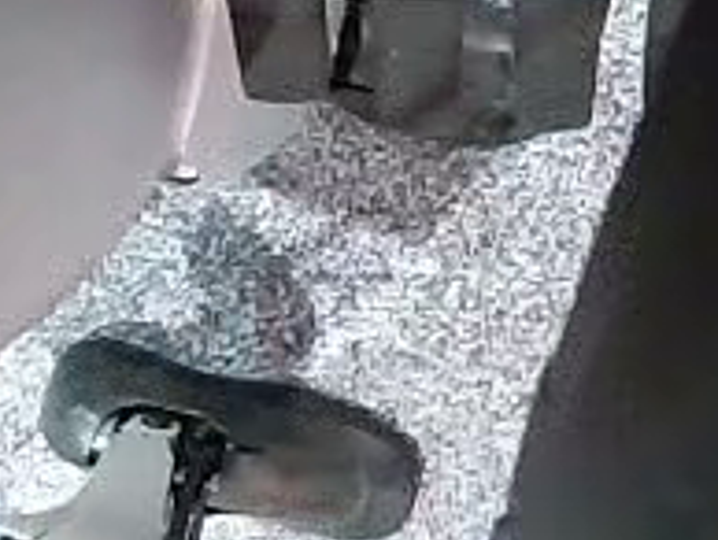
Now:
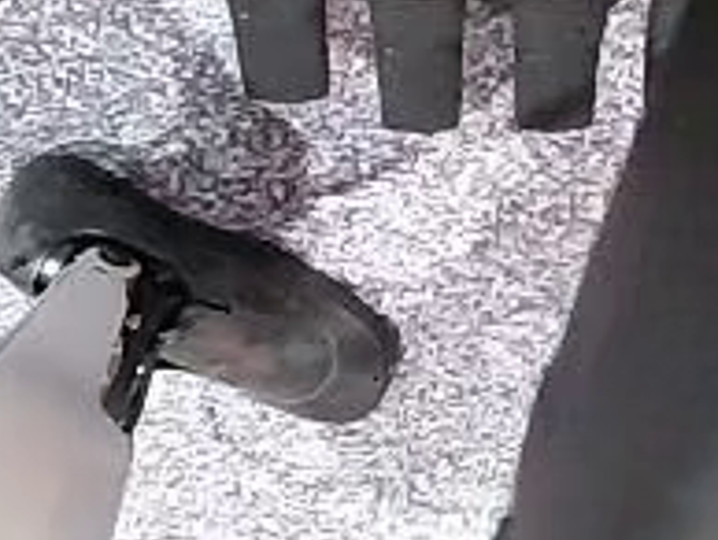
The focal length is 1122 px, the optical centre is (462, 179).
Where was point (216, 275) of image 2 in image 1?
[247, 421]
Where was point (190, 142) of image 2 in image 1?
[205, 308]
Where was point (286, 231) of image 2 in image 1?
[302, 370]
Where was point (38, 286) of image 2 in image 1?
[91, 460]
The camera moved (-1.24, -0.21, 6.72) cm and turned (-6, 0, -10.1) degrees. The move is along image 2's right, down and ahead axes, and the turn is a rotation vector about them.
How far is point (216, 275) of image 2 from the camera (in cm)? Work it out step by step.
In image 1: (247, 421)
Lens distortion: small
Corrected for the turn = (247, 421) rotated by (6, 0, 10.1) degrees = (222, 260)
Disparity in y = 260 − 275 = -15 px
Pixels from centre = 260 − 179 = 81 px
Depth = (focal length × move down − pixels from centre × move ahead) ÷ disparity = (1122 × (-0.21) − 81 × 6.72) ÷ (-15) = (-235.62 − 544.32) ÷ (-15) = -779.94 ÷ (-15) = 52.0 cm
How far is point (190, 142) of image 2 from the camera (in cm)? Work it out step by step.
In image 1: (205, 308)
Lens distortion: small
Corrected for the turn = (205, 308) rotated by (6, 0, 10.1) degrees = (198, 144)
Disparity in x = 198 − 190 = 8 px, too small to triangulate
Depth ≈ 54.7 cm
